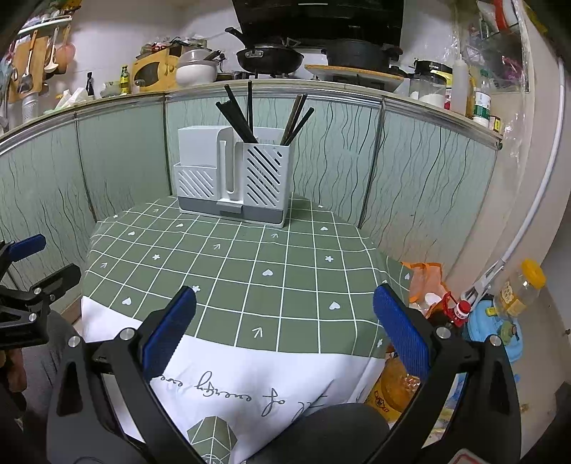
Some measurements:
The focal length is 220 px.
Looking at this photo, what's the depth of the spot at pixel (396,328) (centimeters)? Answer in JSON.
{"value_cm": 7.8}
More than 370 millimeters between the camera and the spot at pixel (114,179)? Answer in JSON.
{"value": true}
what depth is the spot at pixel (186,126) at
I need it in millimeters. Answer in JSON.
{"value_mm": 793}
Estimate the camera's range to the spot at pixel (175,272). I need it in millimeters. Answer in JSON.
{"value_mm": 301}
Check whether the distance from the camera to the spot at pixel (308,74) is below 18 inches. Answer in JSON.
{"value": false}
